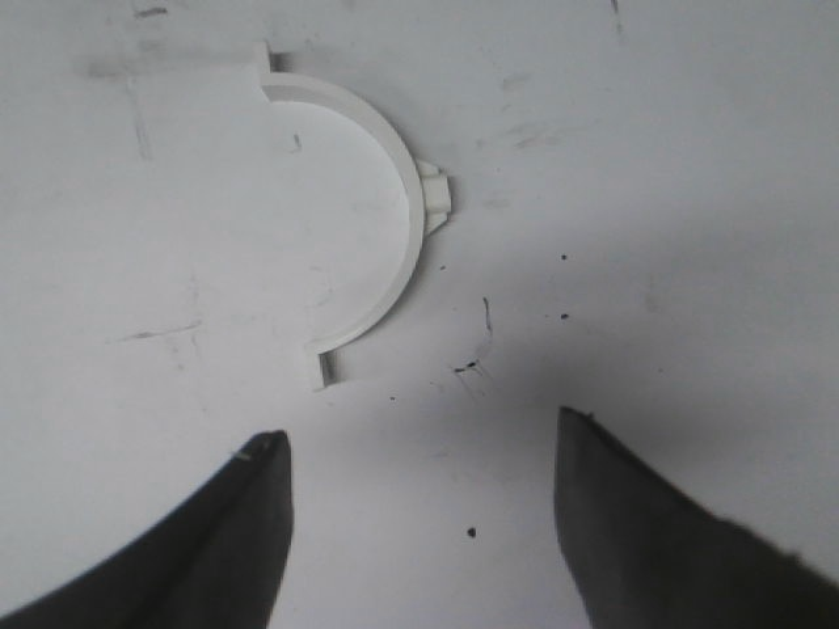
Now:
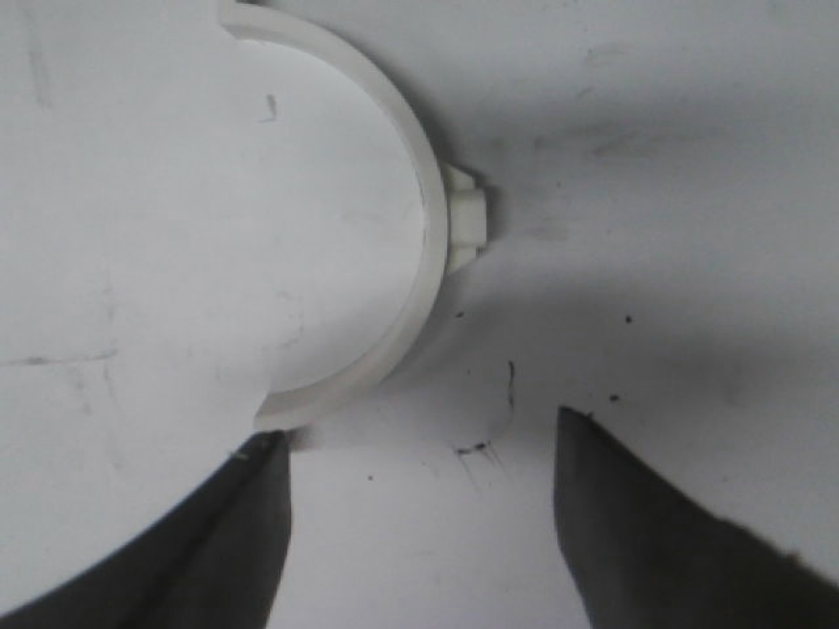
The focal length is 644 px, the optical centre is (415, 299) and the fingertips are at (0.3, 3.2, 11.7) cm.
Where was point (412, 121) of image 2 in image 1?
[392, 135]
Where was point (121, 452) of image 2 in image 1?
[206, 399]
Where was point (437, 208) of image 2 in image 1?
[415, 192]
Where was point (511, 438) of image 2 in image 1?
[494, 356]
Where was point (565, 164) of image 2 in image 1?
[500, 155]
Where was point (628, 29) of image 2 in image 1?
[527, 64]
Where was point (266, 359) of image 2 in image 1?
[307, 316]
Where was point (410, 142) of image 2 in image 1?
[393, 151]
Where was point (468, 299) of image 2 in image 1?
[447, 256]
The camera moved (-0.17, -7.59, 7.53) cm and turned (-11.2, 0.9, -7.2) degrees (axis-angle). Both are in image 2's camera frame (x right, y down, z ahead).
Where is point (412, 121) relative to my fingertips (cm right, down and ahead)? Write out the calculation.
In image 1: (392, 135)
Lens distortion: small
Corrected for the turn = (392, 135) rotated by (11.2, -0.9, 7.2) degrees = (410, -10)
Shift in y = -10 - 121 = -131 px
Pixels from centre = -10 - 299 = -309 px
Depth = (focal length × move down - pixels from centre × move ahead) / shift = (644 × (-7.59) - (-309) × 7.53) / (-131) = (-4887.96 - (-2326.77)) / (-131) = -2561.19 / (-131) = 19.6 cm
Right of the camera = (x - centre x) × depth / focal length = (412 - 415) × 19.6 / 644 = -0.1 cm
Down from the camera = (y - centre y) × depth / focal length = (121 - 299) × 19.6 / 644 = -5.4 cm
From the fingertips = (right, down, depth) - fingertips = (-0.1, -5.4, 19.6) - (0.3, 3.2, 11.7) = (-0.4, -8.6, 7.9) cm
If I closed now, would that point be between the fingertips? no
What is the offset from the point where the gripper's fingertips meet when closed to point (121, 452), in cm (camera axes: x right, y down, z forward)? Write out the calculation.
In image 1: (206, 399)
Lens distortion: small
Corrected for the turn = (206, 399) rotated by (11.2, -0.9, 7.2) degrees = (193, 245)
Shift in y = 245 - 452 = -207 px
Pixels from centre = 245 - 299 = -54 px
Depth = (focal length × move down - pixels from centre × move ahead) / shift = (644 × (-7.59) - (-54) × 7.53) / (-207) = (-4887.96 - (-406.62)) / (-207) = -4481.34 / (-207) = 21.6 cm
Right of the camera = (x - centre x) × depth / focal length = (121 - 415) × 21.6 / 644 = -9.9 cm
Down from the camera = (y - centre y) × depth / focal length = (452 - 299) × 21.6 / 644 = 5.1 cm
From the fingertips = (right, down, depth) - fingertips = (-9.9, 5.1, 21.6) - (0.3, 3.2, 11.7) = (-10.2, 1.9, 9.9) cm
If I closed now, would that point be between the fingertips? no
